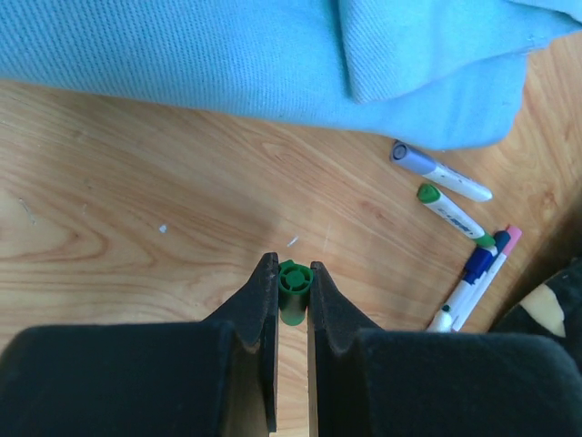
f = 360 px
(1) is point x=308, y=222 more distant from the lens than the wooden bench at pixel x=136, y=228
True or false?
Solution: true
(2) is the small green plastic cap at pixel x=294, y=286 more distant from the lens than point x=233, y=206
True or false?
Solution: false
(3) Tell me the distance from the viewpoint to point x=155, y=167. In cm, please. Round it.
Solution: 13 centimeters
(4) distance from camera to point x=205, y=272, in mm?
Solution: 150 millimeters
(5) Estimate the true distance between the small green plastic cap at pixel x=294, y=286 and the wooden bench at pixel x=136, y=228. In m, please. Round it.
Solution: 0.06 meters
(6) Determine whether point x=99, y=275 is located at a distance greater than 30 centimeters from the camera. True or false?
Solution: false
